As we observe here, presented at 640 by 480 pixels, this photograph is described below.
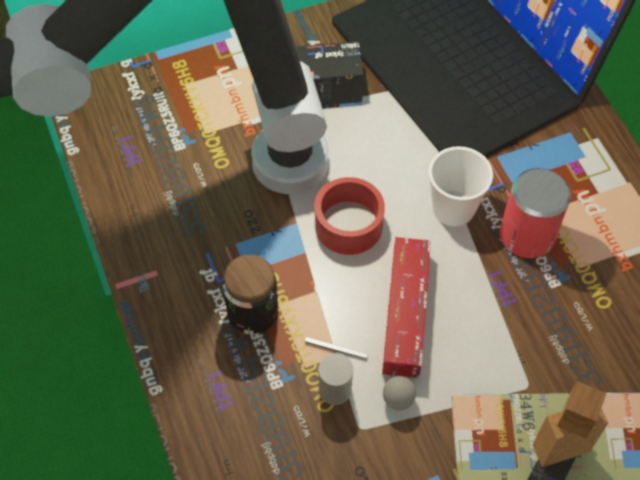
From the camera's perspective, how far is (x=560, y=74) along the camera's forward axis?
156.9 centimetres

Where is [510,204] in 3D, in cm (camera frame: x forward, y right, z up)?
(137.9, 24.2, 4.5)

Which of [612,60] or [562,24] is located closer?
[562,24]

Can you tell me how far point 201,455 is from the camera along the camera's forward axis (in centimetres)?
129.5

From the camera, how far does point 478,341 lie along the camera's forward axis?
1375 millimetres

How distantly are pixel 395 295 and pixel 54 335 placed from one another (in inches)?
45.48

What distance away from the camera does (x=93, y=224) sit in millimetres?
1460

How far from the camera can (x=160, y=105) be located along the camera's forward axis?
1564mm

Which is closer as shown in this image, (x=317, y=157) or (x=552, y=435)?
(x=552, y=435)

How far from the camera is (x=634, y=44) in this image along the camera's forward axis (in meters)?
2.732

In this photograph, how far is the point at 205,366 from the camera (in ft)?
4.444

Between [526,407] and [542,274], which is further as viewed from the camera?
[542,274]

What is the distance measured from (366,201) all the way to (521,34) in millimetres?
374

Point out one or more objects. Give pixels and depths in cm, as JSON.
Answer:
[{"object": "ball", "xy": [399, 393], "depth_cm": 129.5}, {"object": "block", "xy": [581, 409], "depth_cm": 114.2}]

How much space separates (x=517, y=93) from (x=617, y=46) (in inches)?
50.49

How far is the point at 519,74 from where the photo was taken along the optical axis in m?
1.583

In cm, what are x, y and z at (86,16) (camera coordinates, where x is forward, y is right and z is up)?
(110.9, -23.8, 22.8)

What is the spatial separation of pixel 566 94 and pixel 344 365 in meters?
0.557
